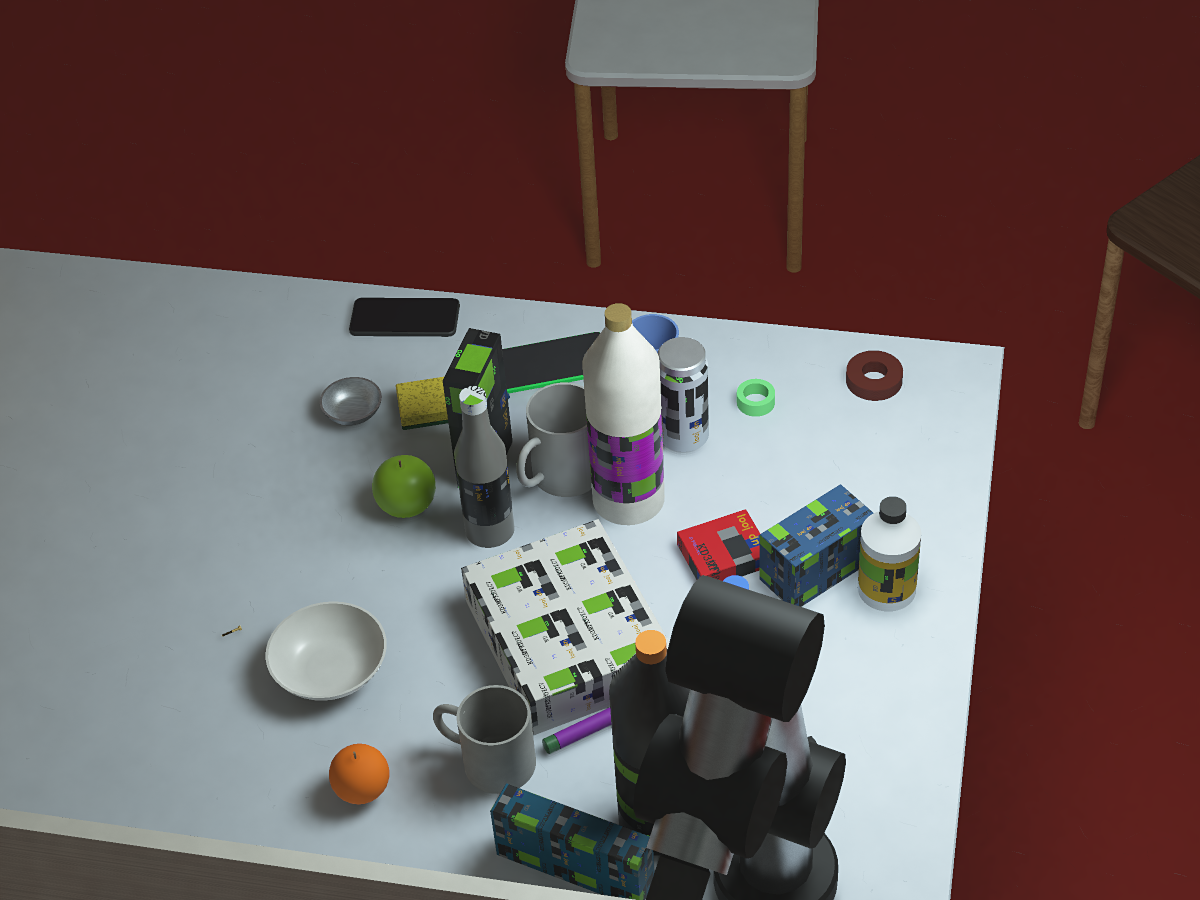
the mug @ <557, 441> real-world length: 0.4 ft
gripper opening for the mug @ <557, 441>: 0.2 ft
object width the roll of tape @ <874, 386>: 0.2 ft
spatial distance the roll of tape @ <874, 386> to the box @ <571, 844>: 2.6 ft
estimated depth of the roll of tape @ <874, 386>: 9.0 ft
